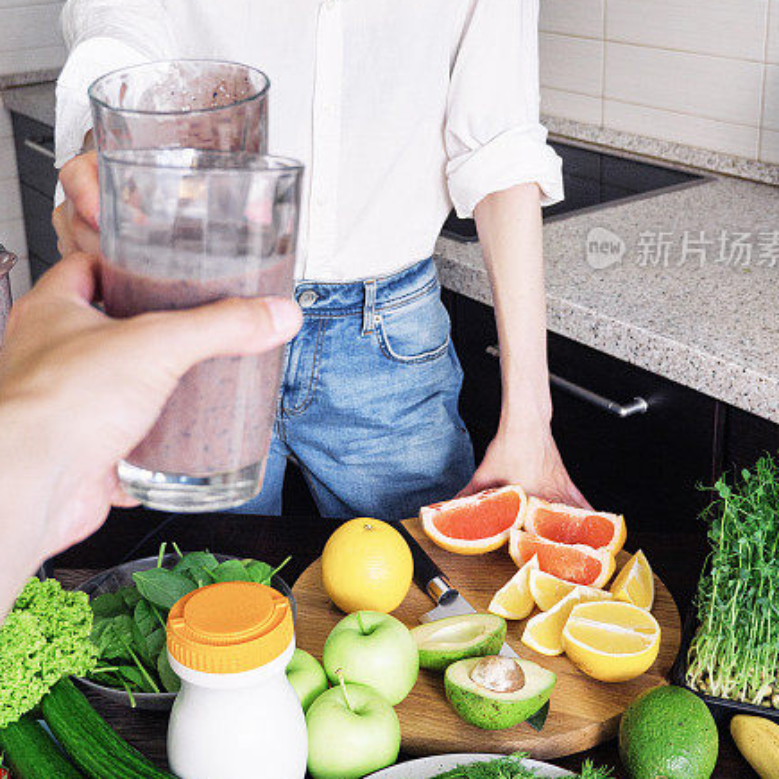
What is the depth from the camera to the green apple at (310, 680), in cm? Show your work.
Opposite edges: (294, 650), (317, 697)
Real span across the line of sight ≈ 4.0 cm
Span in the image = √((317 − 294)² + (697 − 650)²) = 52 px
Focal length ≈ 1210 px
Depth = focal length × real span / span in the image = 1210 × 4.0 / 52 = 93.1 cm
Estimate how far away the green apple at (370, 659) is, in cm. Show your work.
Opposite edges: (325, 640), (418, 672)
Real span across the line of sight ≈ 7.6 cm
Span in the image = √((418 − 325)² + (672 − 640)²) = 98 px
Depth = focal length × real span / span in the image = 1210 × 7.6 / 98 = 93.8 cm
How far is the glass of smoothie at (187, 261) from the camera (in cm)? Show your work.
Opposite edges: (194, 148), (201, 512)
Real span across the line of sight ≈ 17.2 cm
Span in the image = √((201 − 194)² + (512 − 148)²) = 364 px
Depth = focal length × real span / span in the image = 1210 × 17.2 / 364 = 57.2 cm
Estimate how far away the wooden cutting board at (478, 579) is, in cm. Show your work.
Opposite edges: (293, 586), (665, 681)
Real span across the line of sight ≈ 30.1 cm
Span in the image = √((665 − 293)² + (681 − 586)²) = 384 px
Depth = focal length × real span / span in the image = 1210 × 30.1 / 384 = 94.8 cm
